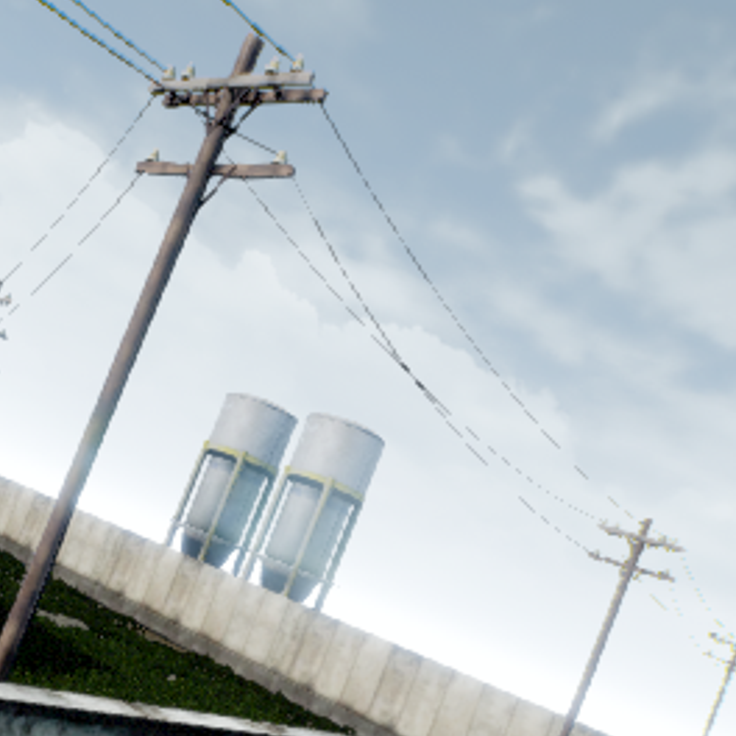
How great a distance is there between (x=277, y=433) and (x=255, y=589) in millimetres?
13148

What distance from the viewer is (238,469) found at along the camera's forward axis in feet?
152

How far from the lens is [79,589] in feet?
131

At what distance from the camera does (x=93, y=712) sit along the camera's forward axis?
3.75 m

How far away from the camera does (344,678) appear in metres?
32.3

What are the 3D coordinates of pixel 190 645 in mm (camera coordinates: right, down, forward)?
(-7519, 11818, 35861)

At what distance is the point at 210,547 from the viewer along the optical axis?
46.0m

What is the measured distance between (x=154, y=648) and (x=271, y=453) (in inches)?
710

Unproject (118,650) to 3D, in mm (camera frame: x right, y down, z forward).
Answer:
(-8089, 9198, 27013)

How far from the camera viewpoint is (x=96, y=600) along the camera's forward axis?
126 ft

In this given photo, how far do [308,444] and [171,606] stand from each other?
1119 centimetres

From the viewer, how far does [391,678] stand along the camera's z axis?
104 ft

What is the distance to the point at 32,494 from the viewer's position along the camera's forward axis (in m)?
44.0

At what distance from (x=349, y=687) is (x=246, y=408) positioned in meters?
18.9

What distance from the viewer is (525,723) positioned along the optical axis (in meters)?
29.0

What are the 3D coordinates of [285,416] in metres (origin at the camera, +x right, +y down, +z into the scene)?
(-4.62, 2.83, 47.89)
